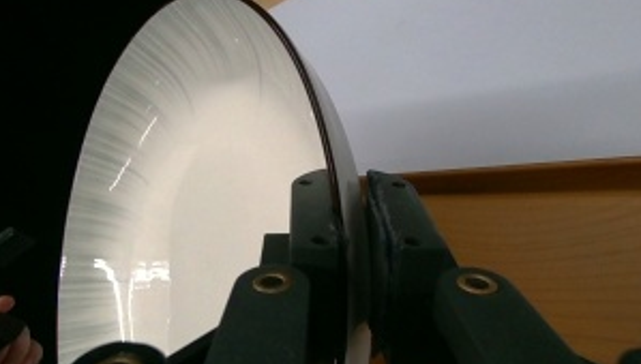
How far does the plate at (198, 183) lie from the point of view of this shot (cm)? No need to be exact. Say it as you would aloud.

Eighteen centimetres.

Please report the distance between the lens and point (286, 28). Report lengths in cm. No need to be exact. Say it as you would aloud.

Forty-eight centimetres.

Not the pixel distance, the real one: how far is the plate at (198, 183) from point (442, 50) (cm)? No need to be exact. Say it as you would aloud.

Nineteen centimetres.

